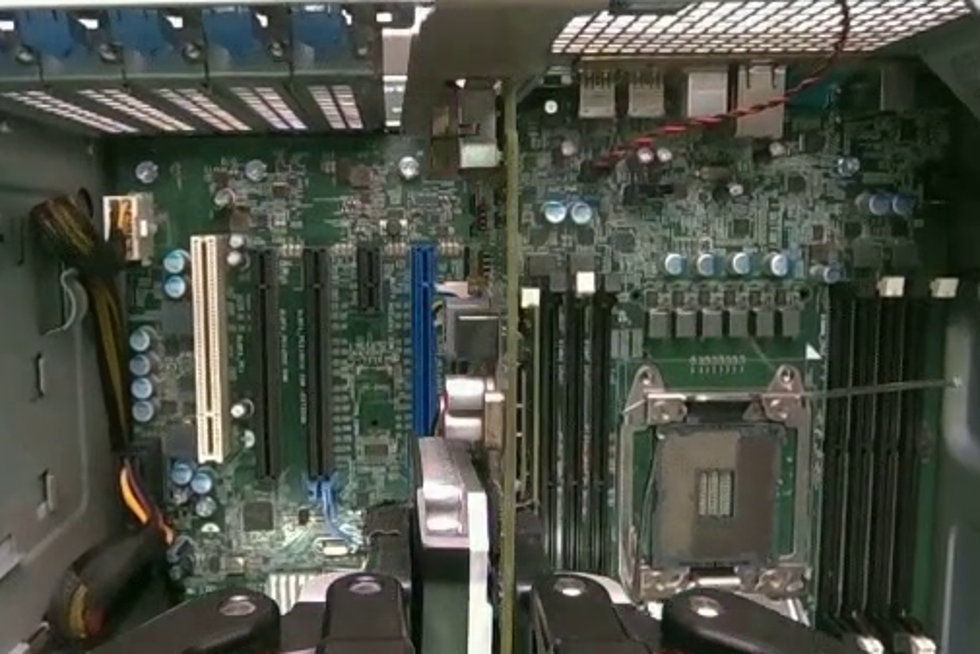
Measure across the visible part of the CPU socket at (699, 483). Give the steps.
True span: about 7.5 cm
Edges: (620, 483), (808, 483)
Span in the image = 808 - 620 = 188 px
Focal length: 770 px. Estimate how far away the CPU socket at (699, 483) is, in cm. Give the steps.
Depth = focal length * true span / span in the image = 770 * 7.5 / 188 = 30.7 cm
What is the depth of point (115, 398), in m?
0.288
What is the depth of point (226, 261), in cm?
29.0
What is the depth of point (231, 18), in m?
0.168
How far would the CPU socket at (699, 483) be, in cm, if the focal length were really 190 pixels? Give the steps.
Depth = focal length * true span / span in the image = 190 * 7.5 / 188 = 7.6 cm
